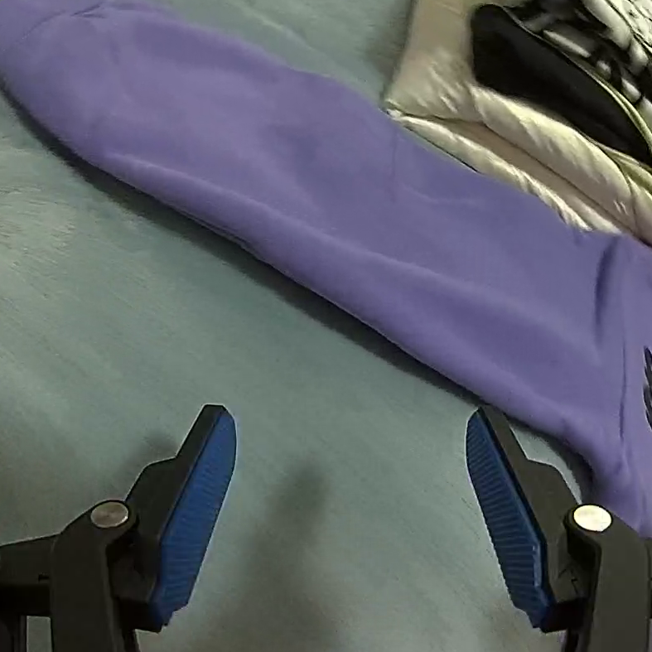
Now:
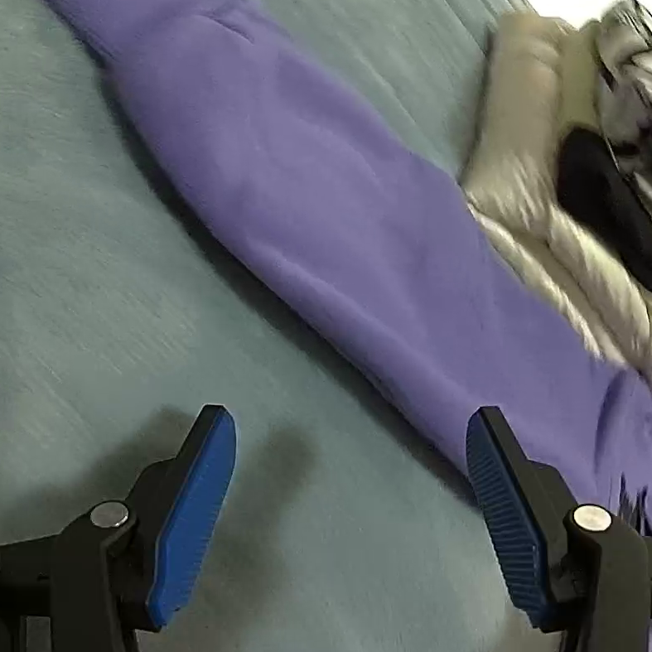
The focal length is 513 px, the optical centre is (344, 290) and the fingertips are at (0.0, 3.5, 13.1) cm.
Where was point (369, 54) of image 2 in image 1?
[265, 9]
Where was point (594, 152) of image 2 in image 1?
[491, 20]
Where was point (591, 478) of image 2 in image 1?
[593, 348]
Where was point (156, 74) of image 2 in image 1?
[29, 66]
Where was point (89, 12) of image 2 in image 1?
out of view
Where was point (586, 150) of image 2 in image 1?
[484, 21]
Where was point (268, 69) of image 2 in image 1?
[125, 37]
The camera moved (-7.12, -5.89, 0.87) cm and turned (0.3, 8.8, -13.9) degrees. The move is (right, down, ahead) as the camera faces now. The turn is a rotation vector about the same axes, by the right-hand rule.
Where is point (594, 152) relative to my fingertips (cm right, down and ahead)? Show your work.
In image 1: (491, 20)
Lens distortion: noticeable, but triangulation still works here
Without the rotation = (491, 20) rotated by (-0.3, -8.8, 13.9) degrees = (466, 66)
Disparity in x = 466 - 594 = -128 px
Pixels from centre = 466 - 344 = 122 px
Depth = (focal length * move right - pixels from centre * move ahead) / disparity = (513 * (-7.12) - 122 * 0.87) / (-128) = (-3652.56 - 106.14) / (-128) = -3758.7 / (-128) = 29.4 cm
Right of the camera ≈ 16.1 cm
Down from the camera ≈ -8.9 cm
From the fingertips = (right, down, depth) - fingertips = (16.1, -8.9, 29.4) - (0.0, 3.5, 13.1) = (16.1, -12.4, 16.3) cm
Between the fingers? no
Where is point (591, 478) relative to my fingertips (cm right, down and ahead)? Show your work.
In image 1: (593, 348)
Lens distortion: too large to triangulate
Depth by eye ≈ 29.2 cm
Right of the camera ≈ 16.3 cm
Down from the camera ≈ 12.3 cm
From the fingertips = (right, down, depth) - fingertips = (16.3, 12.3, 29.2) - (0.0, 3.5, 13.1) = (16.3, 8.8, 16.1) cm
Between the fingers? no
